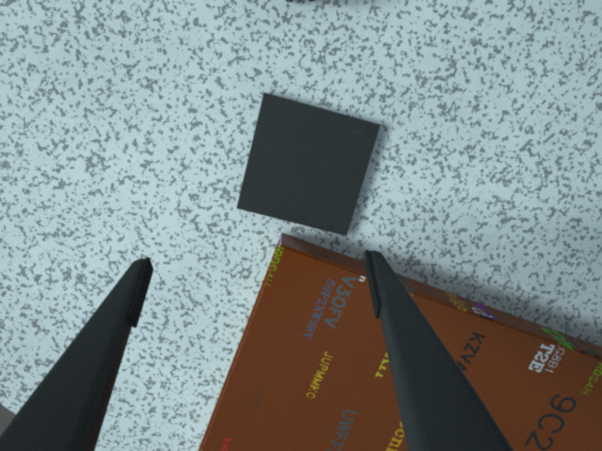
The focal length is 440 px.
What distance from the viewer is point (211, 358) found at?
0.193m

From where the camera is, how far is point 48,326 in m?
0.187

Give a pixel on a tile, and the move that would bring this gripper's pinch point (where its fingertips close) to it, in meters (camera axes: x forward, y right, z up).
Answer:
(306, 164), offset (0.047, 0.014, 0.033)

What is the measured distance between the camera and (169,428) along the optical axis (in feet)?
0.661

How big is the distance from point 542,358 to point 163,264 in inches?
6.29

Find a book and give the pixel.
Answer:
[344, 377]

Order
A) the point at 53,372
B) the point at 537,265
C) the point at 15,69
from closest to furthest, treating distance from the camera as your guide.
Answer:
1. the point at 53,372
2. the point at 15,69
3. the point at 537,265

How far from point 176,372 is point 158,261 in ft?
0.170

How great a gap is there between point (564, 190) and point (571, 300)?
0.050 m

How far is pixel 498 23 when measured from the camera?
0.162m

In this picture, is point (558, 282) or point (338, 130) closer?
point (338, 130)

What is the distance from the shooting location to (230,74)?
0.536ft

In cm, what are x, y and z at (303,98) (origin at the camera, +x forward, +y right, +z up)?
(16.6, 0.1, 4.8)

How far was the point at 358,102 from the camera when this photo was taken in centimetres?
16.7

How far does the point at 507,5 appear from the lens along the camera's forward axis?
6.30 inches

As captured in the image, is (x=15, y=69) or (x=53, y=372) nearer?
(x=53, y=372)

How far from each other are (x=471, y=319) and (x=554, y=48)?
4.23 inches

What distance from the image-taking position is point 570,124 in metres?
0.171

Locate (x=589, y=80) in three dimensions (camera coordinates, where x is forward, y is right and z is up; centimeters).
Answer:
(16.8, 11.0, 5.5)
